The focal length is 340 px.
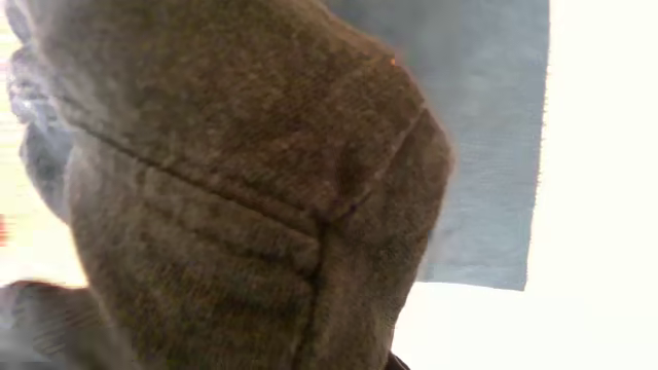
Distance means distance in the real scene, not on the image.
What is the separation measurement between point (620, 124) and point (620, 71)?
3.4cm

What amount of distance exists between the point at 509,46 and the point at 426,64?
4.9cm

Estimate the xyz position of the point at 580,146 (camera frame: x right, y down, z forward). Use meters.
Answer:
(0.163, -0.026, 0.216)

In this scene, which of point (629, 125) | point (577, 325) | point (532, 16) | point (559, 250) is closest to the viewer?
point (532, 16)

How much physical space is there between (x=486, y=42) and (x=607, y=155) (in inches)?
4.49

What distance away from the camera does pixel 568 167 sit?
22.2 centimetres

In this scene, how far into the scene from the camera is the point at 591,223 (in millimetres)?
238

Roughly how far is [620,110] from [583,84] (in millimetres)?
31

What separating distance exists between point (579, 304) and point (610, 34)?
0.667ft

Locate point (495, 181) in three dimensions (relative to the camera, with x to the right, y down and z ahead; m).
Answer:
(0.113, -0.003, 0.227)

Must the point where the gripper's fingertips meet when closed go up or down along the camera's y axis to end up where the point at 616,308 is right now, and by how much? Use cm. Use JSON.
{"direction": "down", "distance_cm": 6.6}

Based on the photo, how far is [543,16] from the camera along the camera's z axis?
187 millimetres

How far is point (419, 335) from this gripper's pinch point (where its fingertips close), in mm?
226

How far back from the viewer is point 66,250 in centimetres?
26.0

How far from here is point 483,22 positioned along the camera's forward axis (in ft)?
0.620

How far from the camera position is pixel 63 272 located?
0.270 metres

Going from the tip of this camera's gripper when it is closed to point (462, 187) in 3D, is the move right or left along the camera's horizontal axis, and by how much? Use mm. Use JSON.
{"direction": "right", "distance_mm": 92}

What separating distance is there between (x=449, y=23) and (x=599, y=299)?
0.248 meters

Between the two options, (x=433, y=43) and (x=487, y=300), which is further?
(x=487, y=300)

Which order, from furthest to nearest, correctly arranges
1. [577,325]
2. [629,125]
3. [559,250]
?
1. [577,325]
2. [559,250]
3. [629,125]

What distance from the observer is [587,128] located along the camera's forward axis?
21.1cm

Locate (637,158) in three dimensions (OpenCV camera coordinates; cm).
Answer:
(20.3, -1.8, 21.8)

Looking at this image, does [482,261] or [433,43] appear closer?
[433,43]

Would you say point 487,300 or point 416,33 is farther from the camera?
point 487,300

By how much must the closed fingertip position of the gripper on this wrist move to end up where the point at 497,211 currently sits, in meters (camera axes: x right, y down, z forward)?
(0.119, -0.016, 0.141)

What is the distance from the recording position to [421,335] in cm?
28.5

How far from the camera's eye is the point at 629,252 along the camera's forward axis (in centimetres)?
24.7
